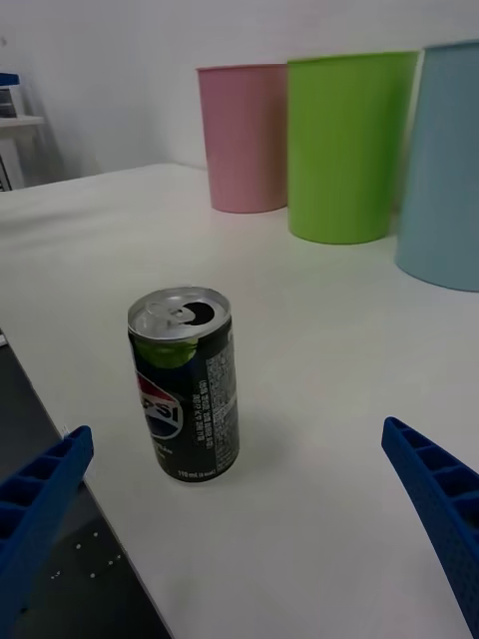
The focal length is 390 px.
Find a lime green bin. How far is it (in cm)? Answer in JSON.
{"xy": [348, 145], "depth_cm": 48.1}
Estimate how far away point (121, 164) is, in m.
1.395
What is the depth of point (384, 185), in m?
0.516
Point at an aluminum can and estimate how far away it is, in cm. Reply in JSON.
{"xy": [185, 385], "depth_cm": 18.8}
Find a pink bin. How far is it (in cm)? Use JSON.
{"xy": [244, 135], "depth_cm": 62.6}
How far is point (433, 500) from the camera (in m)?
0.101
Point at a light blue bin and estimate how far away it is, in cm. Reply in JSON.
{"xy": [445, 166], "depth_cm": 37.7}
